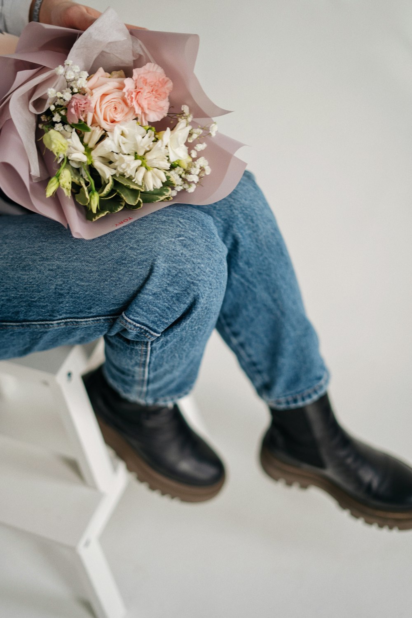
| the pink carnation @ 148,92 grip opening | 3 in |
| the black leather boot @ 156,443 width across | 5 in |
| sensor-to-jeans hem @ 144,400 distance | 37 in |
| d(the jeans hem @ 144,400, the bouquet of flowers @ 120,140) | 16 in |
